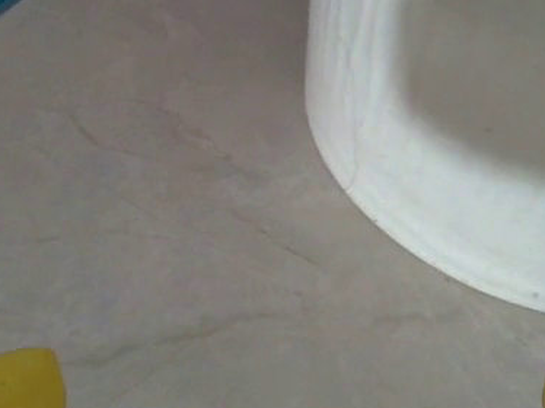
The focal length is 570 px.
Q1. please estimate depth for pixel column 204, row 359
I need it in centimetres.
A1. about 18.7 cm

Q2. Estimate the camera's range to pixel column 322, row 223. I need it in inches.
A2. about 8.8 in

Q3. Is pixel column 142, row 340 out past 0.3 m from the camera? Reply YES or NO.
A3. NO

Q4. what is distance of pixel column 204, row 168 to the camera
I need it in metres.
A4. about 0.237 m

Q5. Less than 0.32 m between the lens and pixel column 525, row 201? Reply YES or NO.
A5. YES

